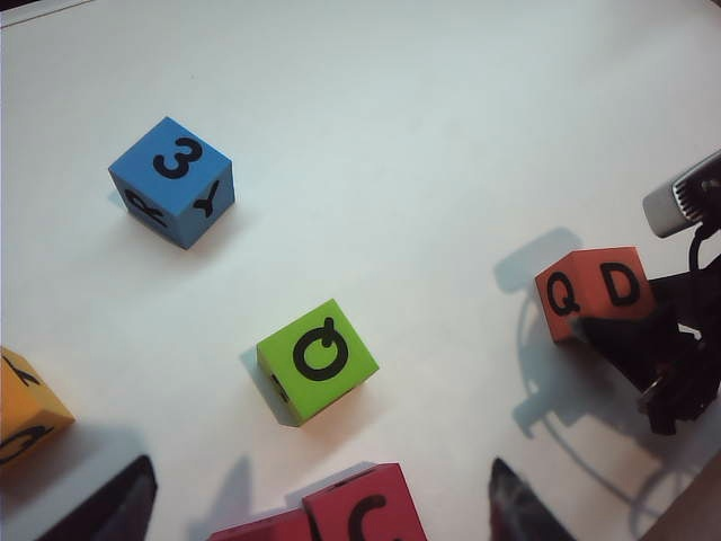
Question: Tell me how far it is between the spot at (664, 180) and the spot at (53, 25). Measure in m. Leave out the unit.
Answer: 0.513

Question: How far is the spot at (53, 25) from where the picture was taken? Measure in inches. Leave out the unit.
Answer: 15.2

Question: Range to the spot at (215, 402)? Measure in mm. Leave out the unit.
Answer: 315

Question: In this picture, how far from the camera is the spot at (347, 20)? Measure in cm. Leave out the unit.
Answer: 44.5

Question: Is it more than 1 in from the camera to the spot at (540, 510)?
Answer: Yes

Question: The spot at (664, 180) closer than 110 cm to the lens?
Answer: Yes

